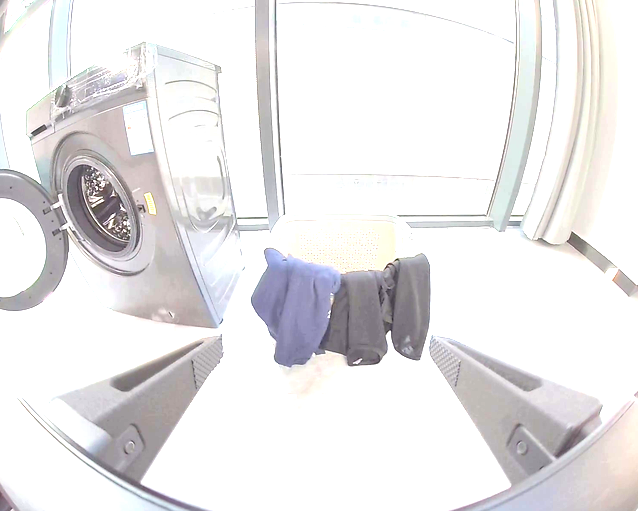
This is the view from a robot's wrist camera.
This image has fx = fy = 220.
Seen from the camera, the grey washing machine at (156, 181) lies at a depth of 414 millimetres.
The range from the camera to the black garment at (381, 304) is 501 millimetres.
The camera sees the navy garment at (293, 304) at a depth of 492 millimetres.
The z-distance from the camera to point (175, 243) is 512 millimetres.
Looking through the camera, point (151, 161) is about 386 millimetres away.
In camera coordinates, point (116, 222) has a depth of 601 millimetres.
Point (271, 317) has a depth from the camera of 520 millimetres.
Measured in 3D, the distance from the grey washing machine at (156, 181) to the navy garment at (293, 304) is 419 millimetres.
